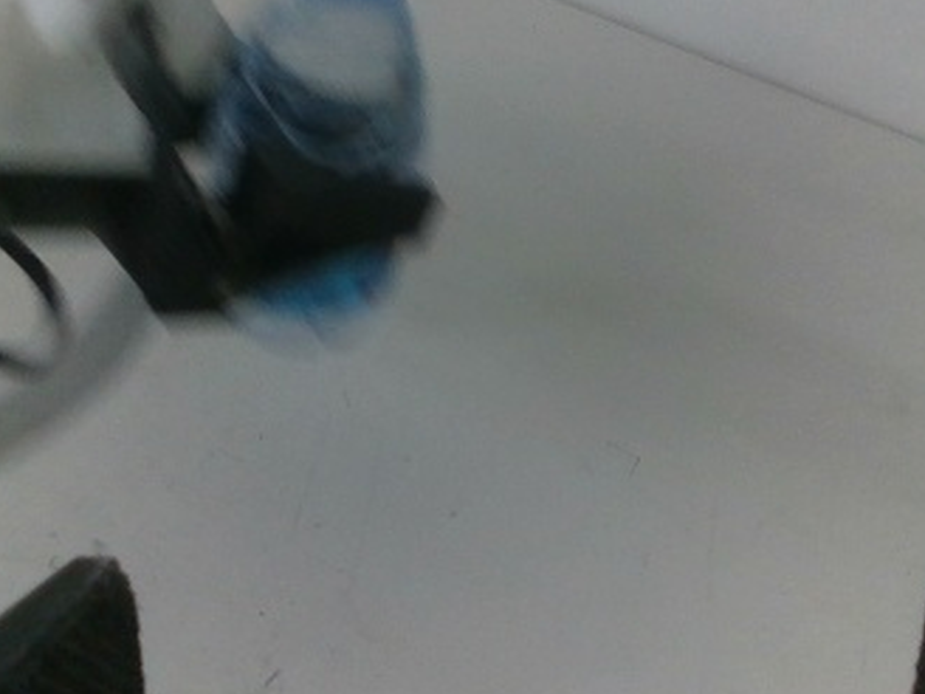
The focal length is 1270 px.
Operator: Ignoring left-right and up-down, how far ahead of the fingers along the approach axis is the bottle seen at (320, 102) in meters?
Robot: 0.240
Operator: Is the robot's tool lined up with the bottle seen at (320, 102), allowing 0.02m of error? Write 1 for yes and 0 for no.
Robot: 0
